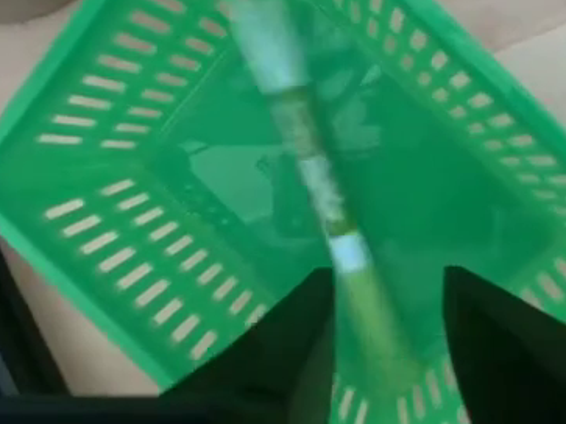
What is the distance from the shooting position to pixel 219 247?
18.6cm

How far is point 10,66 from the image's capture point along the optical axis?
19.9 cm

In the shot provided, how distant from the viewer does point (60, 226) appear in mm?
154

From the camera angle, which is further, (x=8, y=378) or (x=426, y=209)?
(x=8, y=378)

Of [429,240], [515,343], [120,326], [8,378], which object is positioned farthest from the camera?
[8,378]

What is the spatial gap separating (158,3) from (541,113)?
10.3 centimetres

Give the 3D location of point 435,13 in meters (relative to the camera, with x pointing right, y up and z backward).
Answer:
(0.034, 0.045, -0.108)

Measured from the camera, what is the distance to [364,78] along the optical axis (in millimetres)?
163

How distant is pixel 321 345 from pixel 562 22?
13.3 cm

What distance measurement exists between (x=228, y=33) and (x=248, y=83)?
0.02 metres

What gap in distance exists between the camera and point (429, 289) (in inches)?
6.81

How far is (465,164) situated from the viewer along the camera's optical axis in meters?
0.16

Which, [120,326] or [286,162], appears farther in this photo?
[286,162]

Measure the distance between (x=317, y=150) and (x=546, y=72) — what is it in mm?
78

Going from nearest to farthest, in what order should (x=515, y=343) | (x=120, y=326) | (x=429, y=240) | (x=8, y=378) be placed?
(x=515, y=343) < (x=120, y=326) < (x=429, y=240) < (x=8, y=378)

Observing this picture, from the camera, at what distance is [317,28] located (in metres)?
0.16

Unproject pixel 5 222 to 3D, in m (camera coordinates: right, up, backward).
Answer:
(-0.075, -0.003, -0.146)

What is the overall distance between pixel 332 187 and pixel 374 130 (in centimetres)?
2.4

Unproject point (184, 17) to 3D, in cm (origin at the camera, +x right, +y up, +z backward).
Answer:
(-2.9, 5.7, -15.0)

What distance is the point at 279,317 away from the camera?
81 millimetres

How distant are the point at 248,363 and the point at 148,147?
13.0 centimetres

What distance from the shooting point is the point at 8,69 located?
0.20 metres

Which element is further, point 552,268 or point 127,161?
point 127,161
